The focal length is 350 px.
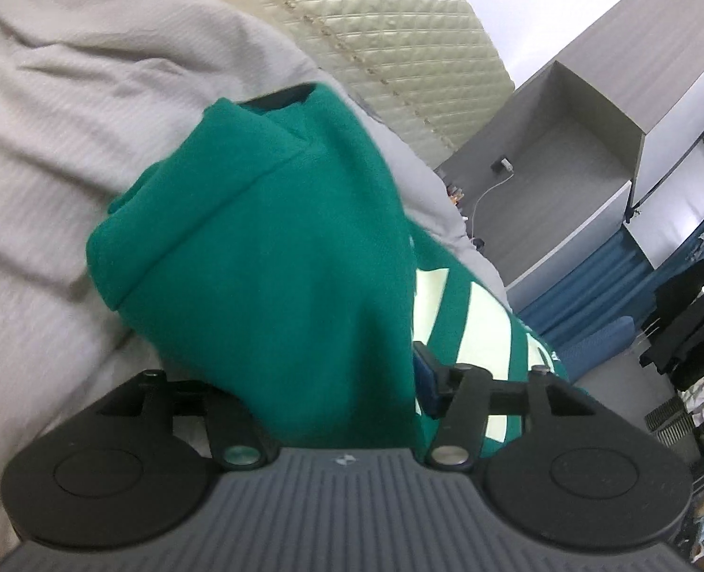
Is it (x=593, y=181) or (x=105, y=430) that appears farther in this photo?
(x=593, y=181)

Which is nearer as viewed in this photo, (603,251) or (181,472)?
(181,472)

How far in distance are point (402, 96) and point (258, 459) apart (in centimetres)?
92.4

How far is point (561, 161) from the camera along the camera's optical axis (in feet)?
4.033

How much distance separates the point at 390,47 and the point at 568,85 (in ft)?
2.993

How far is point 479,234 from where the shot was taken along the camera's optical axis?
1.410 metres

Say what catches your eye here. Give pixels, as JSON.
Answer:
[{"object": "green sweatshirt", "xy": [272, 256]}, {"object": "grey bedspread", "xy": [65, 128]}]

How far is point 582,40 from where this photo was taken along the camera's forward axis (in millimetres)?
878

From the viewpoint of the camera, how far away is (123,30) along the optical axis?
179 millimetres

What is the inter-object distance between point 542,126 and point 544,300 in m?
1.001

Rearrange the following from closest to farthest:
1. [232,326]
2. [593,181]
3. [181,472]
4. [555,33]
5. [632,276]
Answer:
[181,472] < [232,326] < [555,33] < [593,181] < [632,276]

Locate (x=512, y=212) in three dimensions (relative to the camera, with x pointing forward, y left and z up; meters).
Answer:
(1.341, -0.669, 0.301)

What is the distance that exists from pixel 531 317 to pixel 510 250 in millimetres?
702

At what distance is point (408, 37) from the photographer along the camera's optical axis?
26.23 inches

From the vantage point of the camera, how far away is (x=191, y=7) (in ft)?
0.683

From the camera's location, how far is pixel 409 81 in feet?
2.535

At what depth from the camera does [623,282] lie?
5.192 ft

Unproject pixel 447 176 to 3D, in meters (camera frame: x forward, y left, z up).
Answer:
(1.199, -0.346, 0.390)
